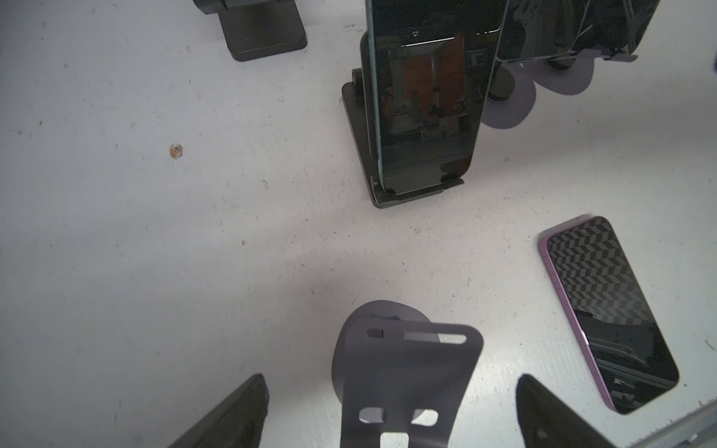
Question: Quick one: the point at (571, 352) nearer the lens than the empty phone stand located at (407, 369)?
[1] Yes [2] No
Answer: 2

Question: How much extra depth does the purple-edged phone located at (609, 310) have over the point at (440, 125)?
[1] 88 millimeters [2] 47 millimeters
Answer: 2

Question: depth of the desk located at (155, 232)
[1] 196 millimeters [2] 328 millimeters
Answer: 1

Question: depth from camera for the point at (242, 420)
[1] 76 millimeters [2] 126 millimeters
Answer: 1

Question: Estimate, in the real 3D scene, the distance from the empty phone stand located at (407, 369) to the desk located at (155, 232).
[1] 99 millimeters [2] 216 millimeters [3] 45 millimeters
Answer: 2

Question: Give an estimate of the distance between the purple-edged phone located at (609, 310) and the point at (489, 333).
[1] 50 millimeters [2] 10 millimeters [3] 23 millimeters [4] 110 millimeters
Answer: 4

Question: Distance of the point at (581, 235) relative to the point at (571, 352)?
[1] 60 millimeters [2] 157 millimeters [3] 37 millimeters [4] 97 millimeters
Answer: 4

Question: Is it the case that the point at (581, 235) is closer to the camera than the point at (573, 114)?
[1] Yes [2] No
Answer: 1

